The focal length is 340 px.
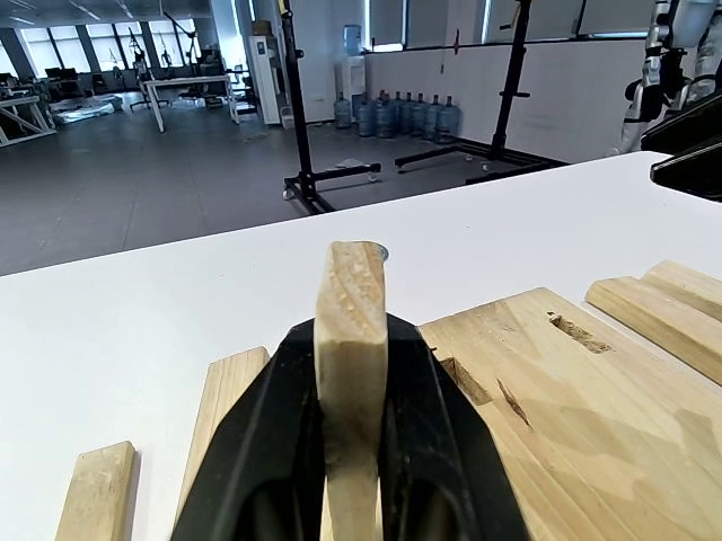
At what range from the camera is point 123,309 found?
304 millimetres

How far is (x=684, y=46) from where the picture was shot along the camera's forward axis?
1.525 metres

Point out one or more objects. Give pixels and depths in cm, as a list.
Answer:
- short wooden leg (352,303): 6.8 cm

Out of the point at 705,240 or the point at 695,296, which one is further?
the point at 705,240

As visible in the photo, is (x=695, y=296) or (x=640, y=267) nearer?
(x=695, y=296)

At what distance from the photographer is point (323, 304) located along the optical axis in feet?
0.223

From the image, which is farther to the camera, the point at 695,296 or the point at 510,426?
the point at 695,296

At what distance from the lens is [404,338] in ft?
0.245

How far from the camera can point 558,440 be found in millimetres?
159

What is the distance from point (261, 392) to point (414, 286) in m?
0.262

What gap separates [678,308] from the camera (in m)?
0.239

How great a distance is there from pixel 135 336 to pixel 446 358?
0.240 m

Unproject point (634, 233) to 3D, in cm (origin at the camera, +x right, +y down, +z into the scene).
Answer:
(30.3, -6.8, 38.1)

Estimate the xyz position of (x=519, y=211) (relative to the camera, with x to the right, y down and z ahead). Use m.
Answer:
(0.206, -0.109, 0.445)

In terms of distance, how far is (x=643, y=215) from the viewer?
0.416 m

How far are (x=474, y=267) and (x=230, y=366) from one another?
0.787 ft

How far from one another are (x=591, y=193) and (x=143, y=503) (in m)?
0.588

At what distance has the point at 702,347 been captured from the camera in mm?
209
